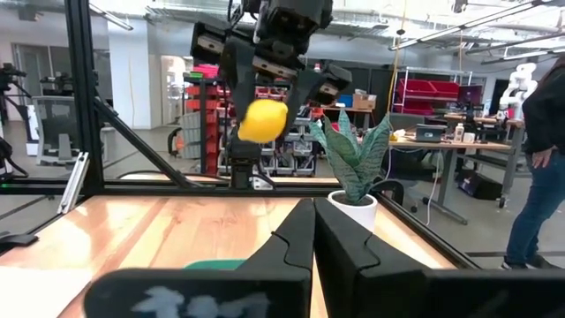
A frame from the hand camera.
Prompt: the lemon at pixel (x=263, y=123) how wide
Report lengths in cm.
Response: about 4.0cm

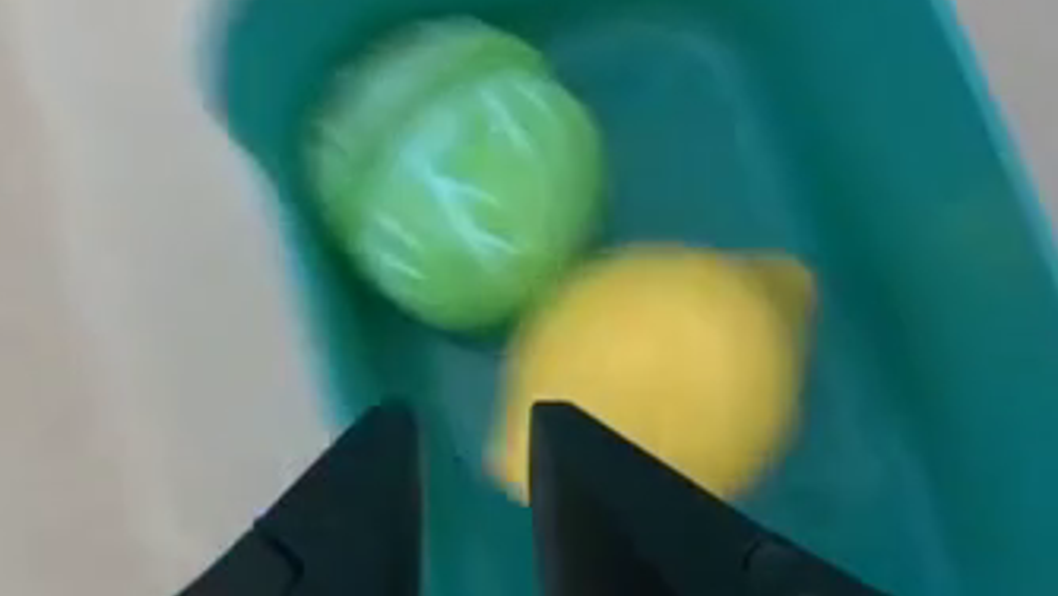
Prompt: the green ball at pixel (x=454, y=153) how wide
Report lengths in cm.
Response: about 4.5cm

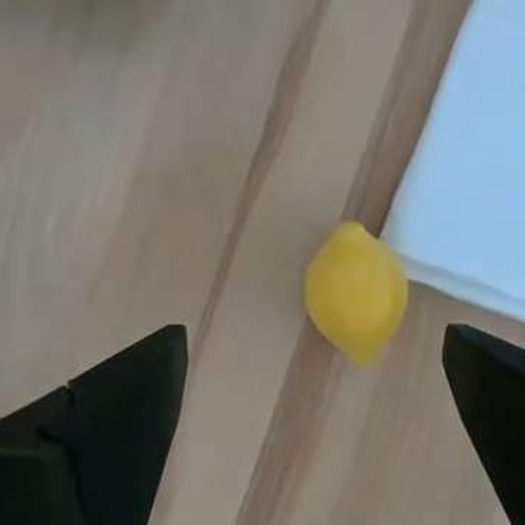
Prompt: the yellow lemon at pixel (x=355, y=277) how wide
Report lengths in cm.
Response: about 4.4cm

